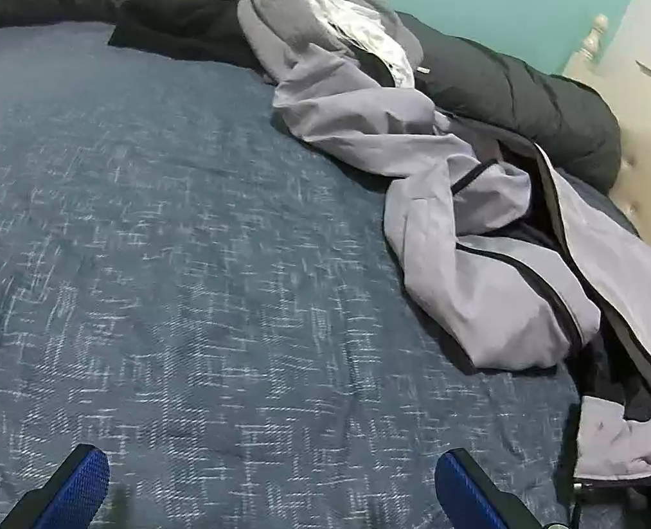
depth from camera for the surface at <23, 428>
11.2 cm
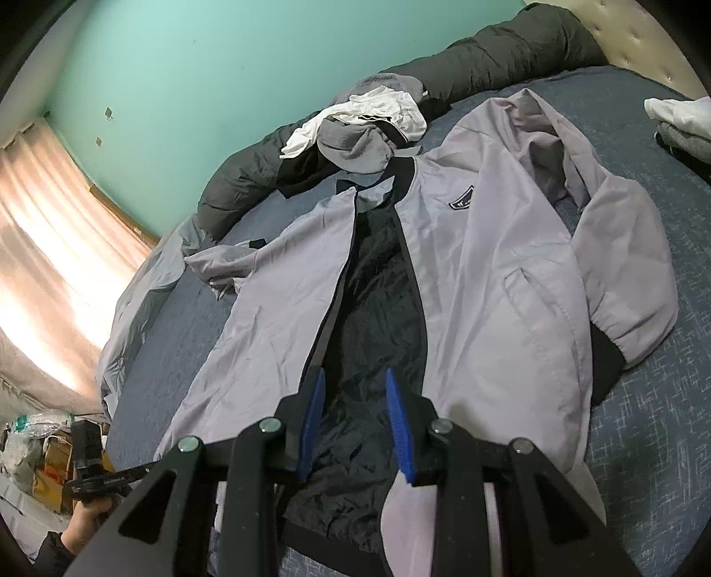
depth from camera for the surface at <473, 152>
30.4 cm
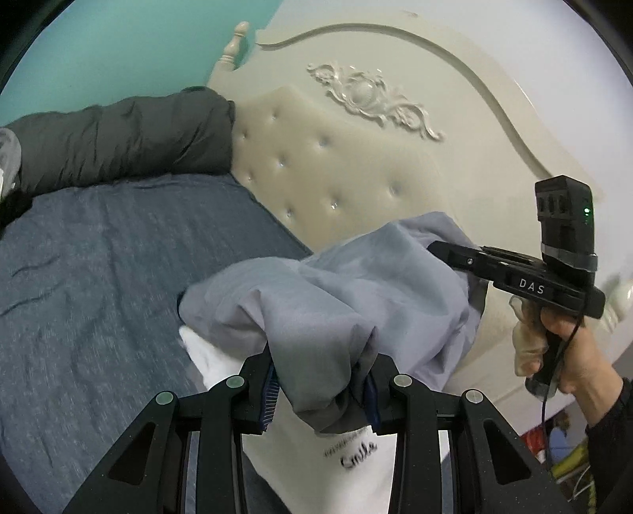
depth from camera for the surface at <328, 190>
47.7 cm
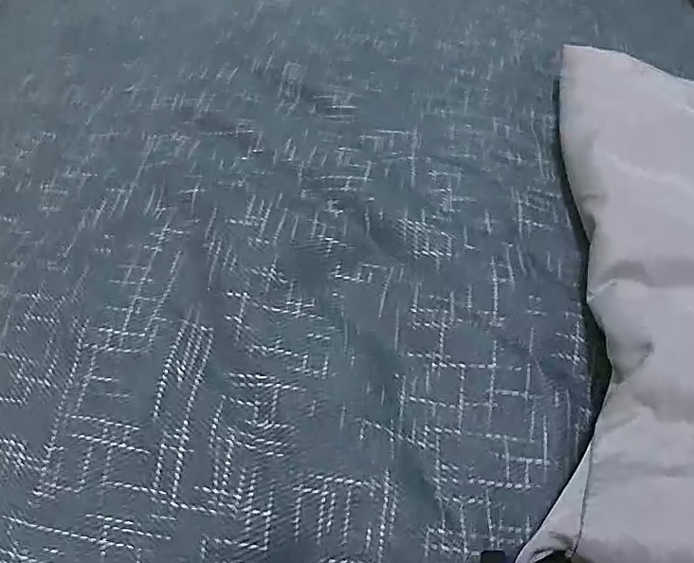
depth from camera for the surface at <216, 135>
22.1 cm
